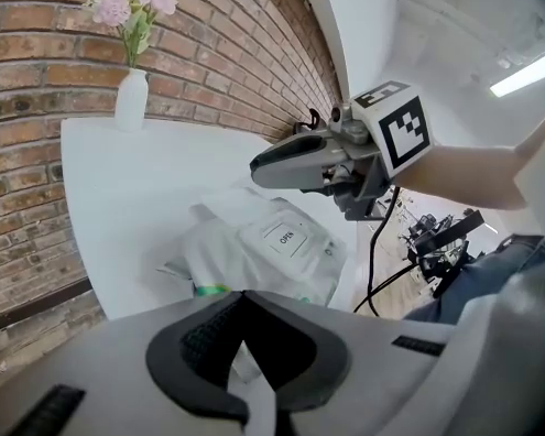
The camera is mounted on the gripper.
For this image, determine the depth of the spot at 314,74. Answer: ~89.5 cm.
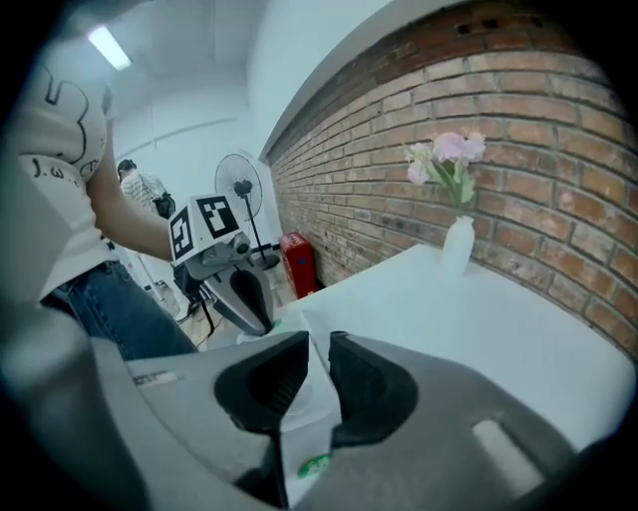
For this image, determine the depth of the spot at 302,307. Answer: ~26.9 cm.
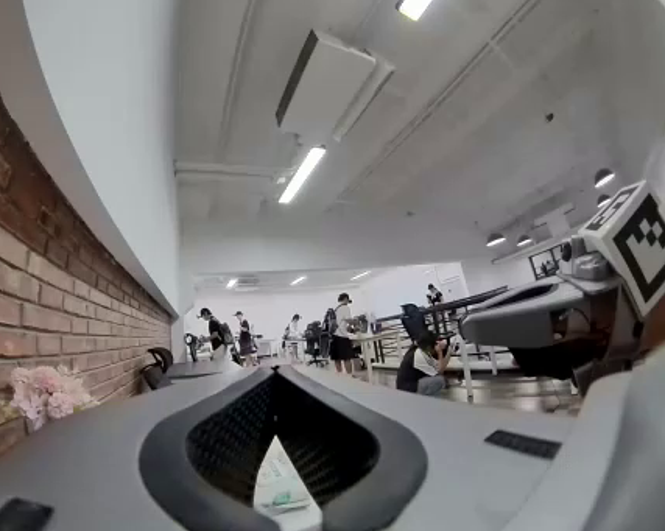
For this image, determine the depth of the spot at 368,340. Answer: ~437.8 cm.
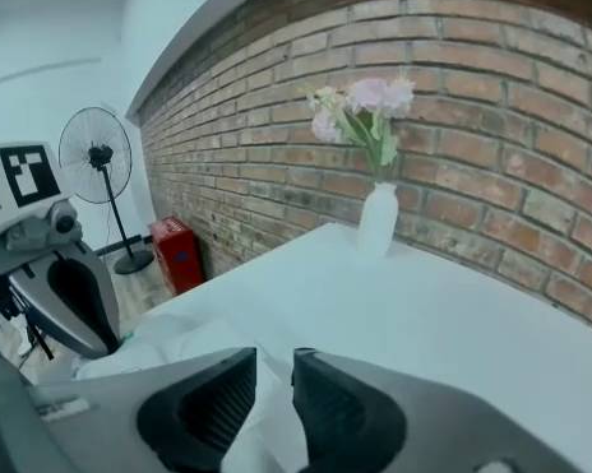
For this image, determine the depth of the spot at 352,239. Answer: ~41.8 cm.
